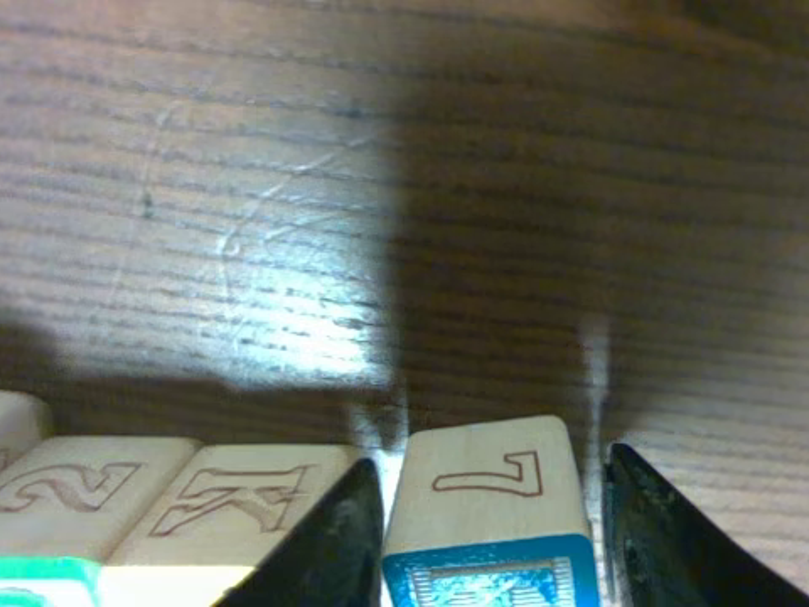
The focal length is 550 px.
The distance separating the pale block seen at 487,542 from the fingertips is 2 centimeters.
